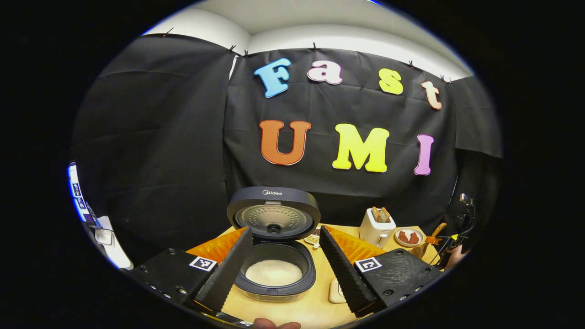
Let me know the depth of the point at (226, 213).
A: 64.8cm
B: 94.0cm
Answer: B
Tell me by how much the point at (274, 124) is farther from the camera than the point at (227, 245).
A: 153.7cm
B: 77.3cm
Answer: B
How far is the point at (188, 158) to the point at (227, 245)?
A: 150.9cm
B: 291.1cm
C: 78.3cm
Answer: C
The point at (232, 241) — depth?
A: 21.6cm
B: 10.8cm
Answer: B
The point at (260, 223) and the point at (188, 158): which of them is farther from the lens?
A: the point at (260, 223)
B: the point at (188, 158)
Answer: B
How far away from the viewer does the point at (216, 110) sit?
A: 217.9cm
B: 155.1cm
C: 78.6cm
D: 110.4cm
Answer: C
